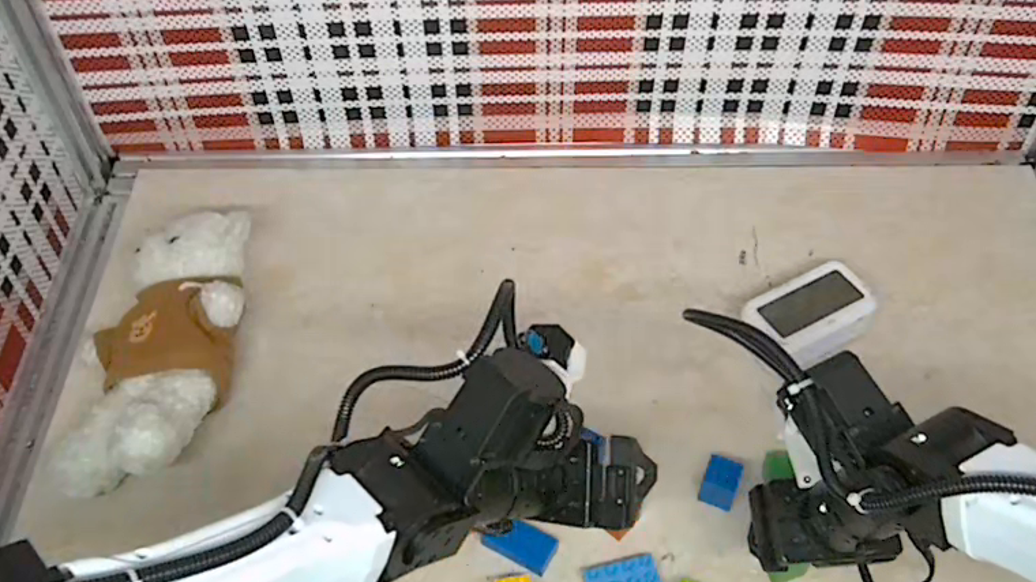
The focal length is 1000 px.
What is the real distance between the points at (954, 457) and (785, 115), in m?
0.722
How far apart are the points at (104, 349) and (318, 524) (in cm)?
55.2
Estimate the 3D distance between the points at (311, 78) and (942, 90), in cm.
76.9
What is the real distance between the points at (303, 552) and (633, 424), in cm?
47.9
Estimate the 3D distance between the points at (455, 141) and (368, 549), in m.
0.781
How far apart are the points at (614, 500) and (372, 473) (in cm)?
20.8
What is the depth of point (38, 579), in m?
0.457
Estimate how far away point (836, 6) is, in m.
1.134
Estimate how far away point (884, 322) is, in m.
1.062
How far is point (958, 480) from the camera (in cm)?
58.7
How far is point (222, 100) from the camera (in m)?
1.225
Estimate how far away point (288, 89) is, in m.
1.218
